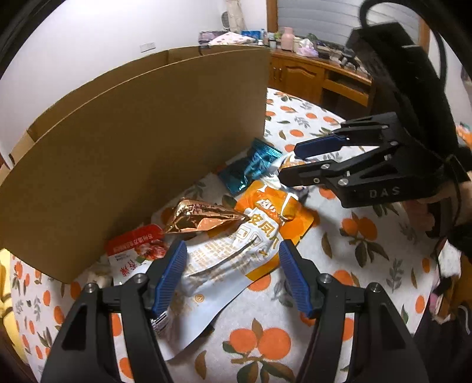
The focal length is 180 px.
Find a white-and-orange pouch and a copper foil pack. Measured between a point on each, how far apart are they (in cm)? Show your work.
White-and-orange pouch: at (232, 253), depth ≈ 12.3 cm
Copper foil pack: at (200, 216), depth ≈ 13.1 cm
Gap in the image plane ≈ 3.4 cm
Depth gap = 13.1 - 12.3 = 0.8 cm
Distance = sqrt(gap in the image plane^2 + depth gap^2) = sqrt(3.4^2 + 0.8^2) = 3.5 cm
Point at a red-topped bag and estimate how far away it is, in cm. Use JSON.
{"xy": [134, 244], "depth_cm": 13.0}
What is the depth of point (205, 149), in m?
0.171
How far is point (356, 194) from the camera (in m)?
0.093
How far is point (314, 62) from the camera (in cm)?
90.3
